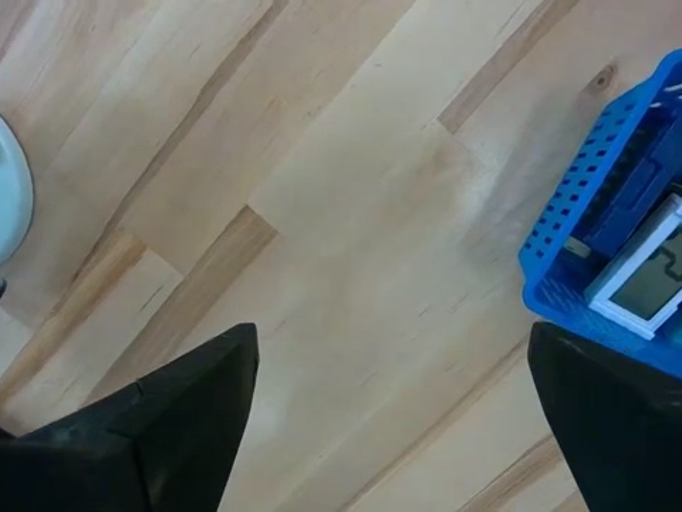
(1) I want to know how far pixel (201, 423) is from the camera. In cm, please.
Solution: 7.5 cm.
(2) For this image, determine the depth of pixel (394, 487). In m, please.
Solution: 0.284 m.
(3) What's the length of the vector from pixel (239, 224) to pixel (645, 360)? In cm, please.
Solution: 20.3 cm.
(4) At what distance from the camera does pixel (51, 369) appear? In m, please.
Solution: 0.270 m.
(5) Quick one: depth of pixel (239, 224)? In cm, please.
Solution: 24.5 cm.
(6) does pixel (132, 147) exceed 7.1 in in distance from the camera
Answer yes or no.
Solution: Yes.
